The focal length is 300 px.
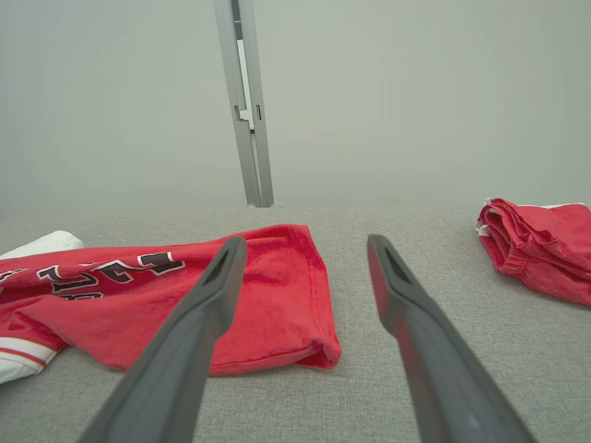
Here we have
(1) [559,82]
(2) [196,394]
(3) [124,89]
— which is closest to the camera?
(2) [196,394]

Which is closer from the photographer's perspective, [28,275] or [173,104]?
[28,275]

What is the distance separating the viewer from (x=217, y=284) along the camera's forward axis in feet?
0.277

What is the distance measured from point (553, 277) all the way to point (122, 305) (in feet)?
1.246

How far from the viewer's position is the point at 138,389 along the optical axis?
0.184 ft

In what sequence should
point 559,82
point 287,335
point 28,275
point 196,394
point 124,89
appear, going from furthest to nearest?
point 124,89, point 559,82, point 28,275, point 287,335, point 196,394

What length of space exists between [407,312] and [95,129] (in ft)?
3.120

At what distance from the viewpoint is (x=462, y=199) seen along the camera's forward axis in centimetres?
77.7

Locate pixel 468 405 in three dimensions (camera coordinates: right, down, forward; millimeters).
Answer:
(32, 34, 56)

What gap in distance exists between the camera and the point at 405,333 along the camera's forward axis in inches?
3.02

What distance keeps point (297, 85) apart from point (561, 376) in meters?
0.671

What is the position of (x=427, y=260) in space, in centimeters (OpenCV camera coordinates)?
(14.9, 4.4, 34.5)

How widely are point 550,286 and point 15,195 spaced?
129.6cm

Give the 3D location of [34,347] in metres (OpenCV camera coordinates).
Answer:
(-0.217, 0.105, 0.244)

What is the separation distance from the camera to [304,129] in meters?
0.740

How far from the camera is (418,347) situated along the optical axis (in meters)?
0.069

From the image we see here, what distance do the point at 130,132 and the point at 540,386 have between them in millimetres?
911

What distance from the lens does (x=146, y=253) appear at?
0.287 m

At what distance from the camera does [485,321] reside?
0.264 m

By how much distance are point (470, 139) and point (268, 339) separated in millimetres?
709

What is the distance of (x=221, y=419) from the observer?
20.8cm

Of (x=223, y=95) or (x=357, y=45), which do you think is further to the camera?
(x=223, y=95)

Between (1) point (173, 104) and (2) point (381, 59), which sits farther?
(1) point (173, 104)
